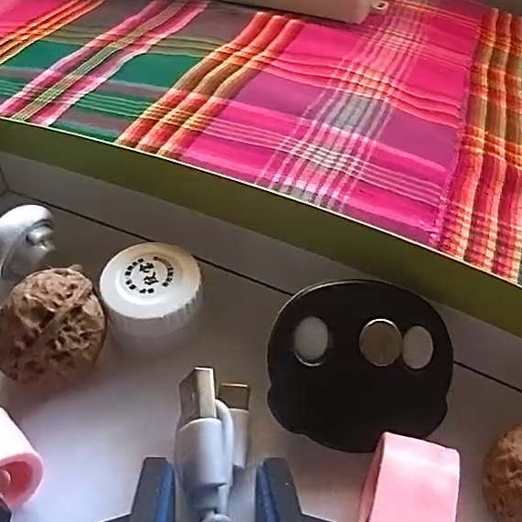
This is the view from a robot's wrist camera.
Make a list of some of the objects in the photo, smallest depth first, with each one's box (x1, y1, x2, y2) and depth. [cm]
1. black plastic part: [267, 280, 453, 453]; 12.5 cm
2. white bottle cap: [99, 243, 202, 350]; 14.2 cm

